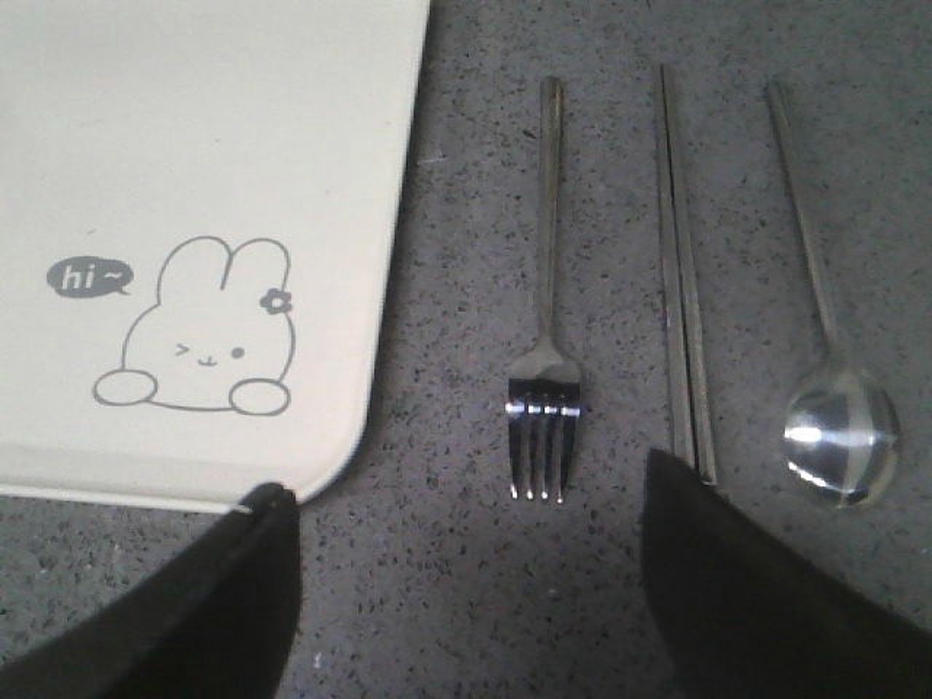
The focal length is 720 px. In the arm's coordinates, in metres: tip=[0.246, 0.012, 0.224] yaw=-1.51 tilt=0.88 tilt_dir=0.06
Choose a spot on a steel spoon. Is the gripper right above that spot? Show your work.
Steel spoon: pixel (842, 428)
Spot straight below the gripper: (483, 628)
Error right in the image ≈ 0.121 m
Error up in the image ≈ 0.059 m
Image right, in the arm's axes = (cos(yaw), sin(yaw)) = (cos(-1.51), sin(-1.51)) = (0.061, -0.998)
Image up, in the arm's axes = (-sin(yaw), cos(yaw)) = (0.998, 0.061)
Move = error right × image right + error up × image up = 0.121 × (0.061, -0.998) + 0.059 × (0.998, 0.061) = (0.066, -0.117) m
Goal = tip + move = (0.246, 0.012) + (0.066, -0.117) = (0.312, -0.105) m
Distance to move = √(0.066² + (-0.117)²) = 0.134 m
Lined up (within 0.02 m)? 0.134 ≥ 0.02, so no
